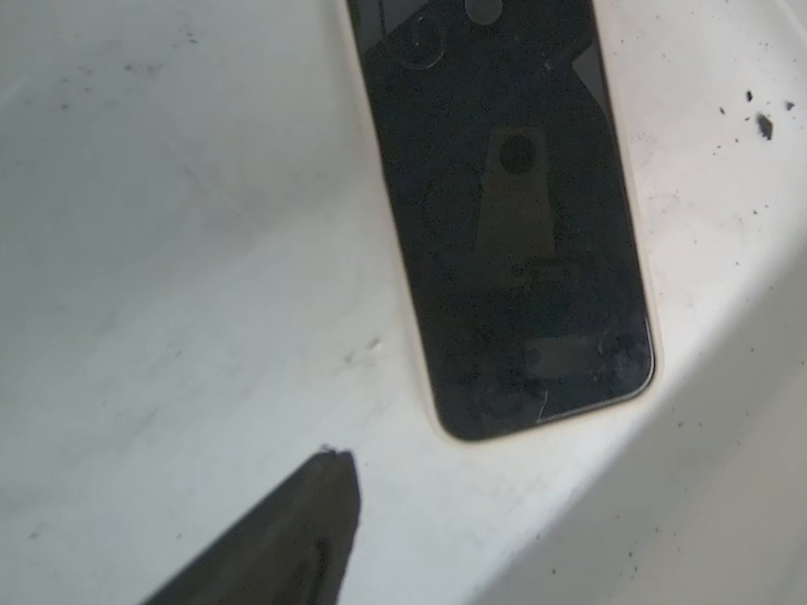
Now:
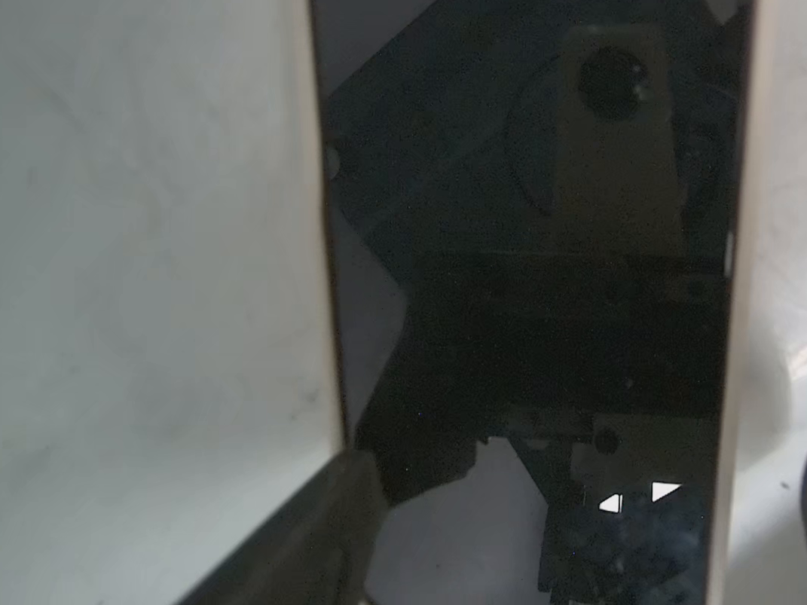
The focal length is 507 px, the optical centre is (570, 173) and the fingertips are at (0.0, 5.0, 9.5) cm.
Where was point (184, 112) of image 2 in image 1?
[273, 175]
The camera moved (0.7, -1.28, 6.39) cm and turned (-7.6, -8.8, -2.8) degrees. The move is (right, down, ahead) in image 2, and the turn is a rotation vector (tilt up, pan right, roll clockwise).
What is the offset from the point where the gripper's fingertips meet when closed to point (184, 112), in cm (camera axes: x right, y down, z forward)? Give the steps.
In image 1: (273, 175)
Lens distortion: small
With the camera's turn undone = (273, 175) rotated by (7.6, 8.8, 2.8) degrees = (369, 98)
Disparity in x = 369 − 184 = 185 px
Pixels from centre = 369 − 570 = -201 px
Depth = (focal length × move right − pixels from centre × move ahead) / disparity = (507 × 0.7 − (-201) × 6.39) / 185 = (354.9 − (-1284.39)) / 185 = 1639.29 / 185 = 8.9 cm
Right of the camera = (x − centre x) × depth / focal length = (184 − 570) × 8.9 / 507 = -6.8 cm
Down from the camera = (y − centre y) × depth / focal length = (112 − 173) × 8.9 / 507 = -1.1 cm
Offset = (right, down, depth) − fingertips = (-6.8, -1.1, 8.9) − (0.0, 5.0, 9.5) = (-6.8, -6.1, -0.6) cm
Between the fingers? no
